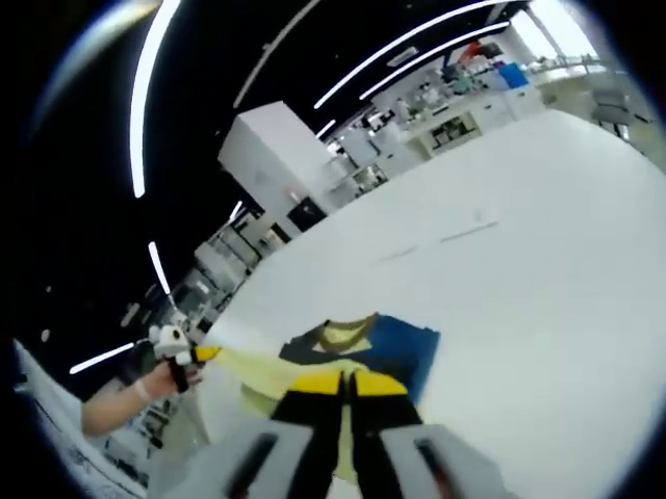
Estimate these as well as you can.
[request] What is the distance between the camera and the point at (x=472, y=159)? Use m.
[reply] Maybe 0.534 metres.
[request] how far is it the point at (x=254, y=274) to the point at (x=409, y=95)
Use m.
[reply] 6.046 metres or so.
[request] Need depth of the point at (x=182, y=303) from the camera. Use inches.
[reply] Looks like 184.2 inches.
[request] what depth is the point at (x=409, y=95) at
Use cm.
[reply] Close to 440.1 centimetres.
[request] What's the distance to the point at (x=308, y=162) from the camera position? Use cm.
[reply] I'd say 279.8 centimetres.
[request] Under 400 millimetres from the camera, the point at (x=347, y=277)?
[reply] No.
